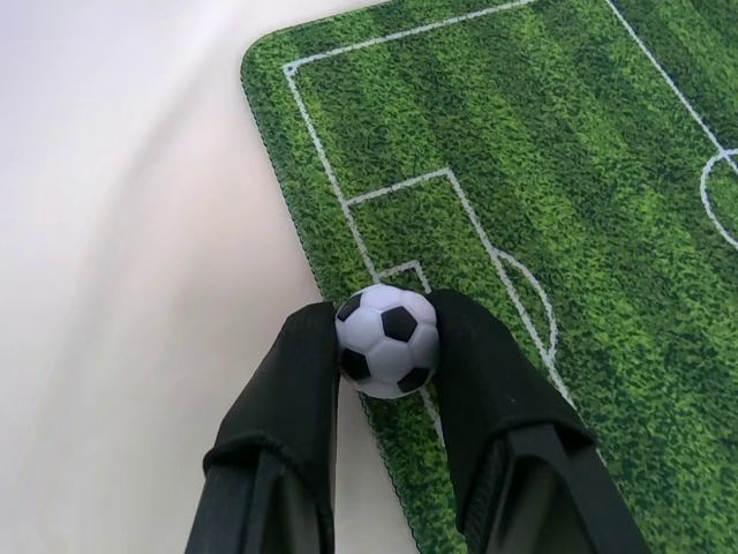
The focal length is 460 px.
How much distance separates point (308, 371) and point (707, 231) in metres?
0.115

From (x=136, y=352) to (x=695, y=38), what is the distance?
0.190m

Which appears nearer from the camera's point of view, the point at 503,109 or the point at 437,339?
the point at 437,339

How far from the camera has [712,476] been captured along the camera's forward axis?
0.324ft

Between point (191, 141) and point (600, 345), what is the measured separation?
0.121 m

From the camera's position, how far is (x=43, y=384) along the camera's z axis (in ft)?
0.356

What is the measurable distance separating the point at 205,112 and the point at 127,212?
1.45 inches

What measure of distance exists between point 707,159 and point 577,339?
6.9 centimetres

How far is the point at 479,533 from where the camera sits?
0.066 meters

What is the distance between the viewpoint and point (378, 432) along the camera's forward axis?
10.2 centimetres

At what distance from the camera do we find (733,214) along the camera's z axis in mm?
122

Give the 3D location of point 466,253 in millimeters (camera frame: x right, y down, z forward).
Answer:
(27, -6, 117)

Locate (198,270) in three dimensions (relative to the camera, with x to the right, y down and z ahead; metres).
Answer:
(-0.042, -0.001, 0.118)

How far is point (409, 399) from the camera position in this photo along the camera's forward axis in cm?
10.4

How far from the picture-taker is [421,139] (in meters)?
0.127

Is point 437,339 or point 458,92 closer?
point 437,339

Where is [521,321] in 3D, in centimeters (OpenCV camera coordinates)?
(3.9, 1.1, 11.0)

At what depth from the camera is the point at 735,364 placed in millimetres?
108

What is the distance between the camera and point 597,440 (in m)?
0.101

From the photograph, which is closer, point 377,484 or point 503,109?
point 377,484

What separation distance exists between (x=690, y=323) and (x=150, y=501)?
0.134 m
